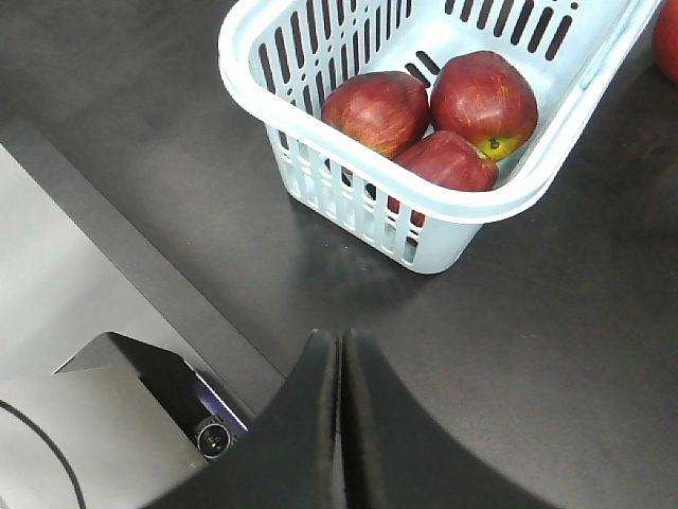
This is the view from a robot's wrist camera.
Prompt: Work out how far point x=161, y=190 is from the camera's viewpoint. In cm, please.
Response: 42.5 centimetres

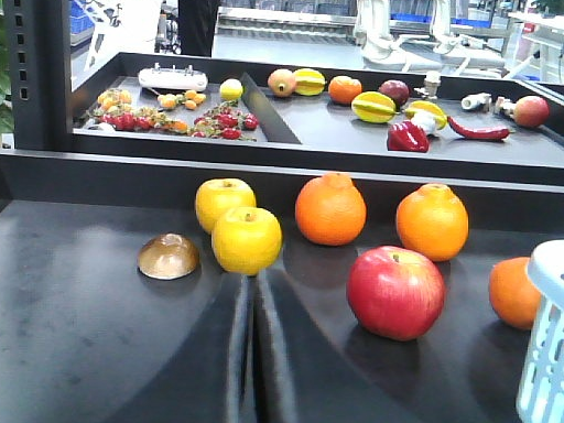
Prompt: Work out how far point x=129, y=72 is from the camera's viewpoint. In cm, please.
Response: 148.1 centimetres

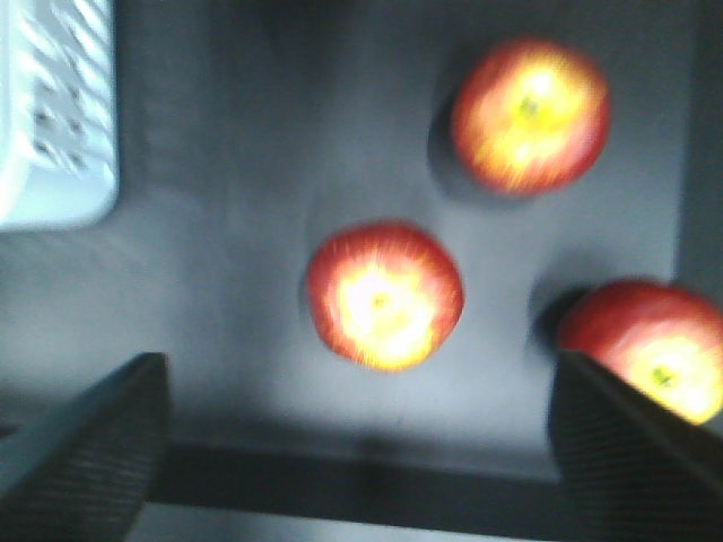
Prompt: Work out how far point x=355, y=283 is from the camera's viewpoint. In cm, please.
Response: 25.4 centimetres

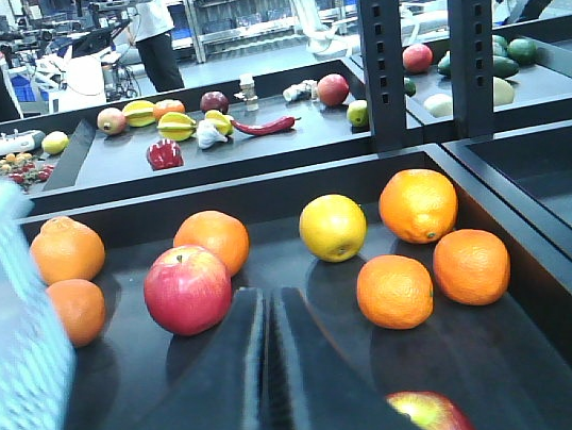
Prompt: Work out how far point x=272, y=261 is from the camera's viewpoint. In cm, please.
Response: 71.9 centimetres

